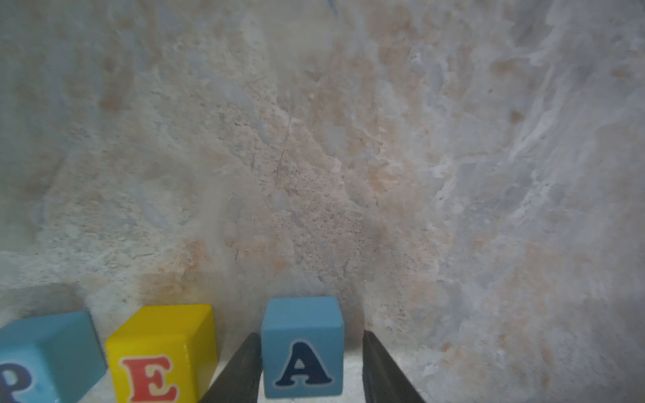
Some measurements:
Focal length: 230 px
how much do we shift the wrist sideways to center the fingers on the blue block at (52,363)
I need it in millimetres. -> 90 millimetres to the left
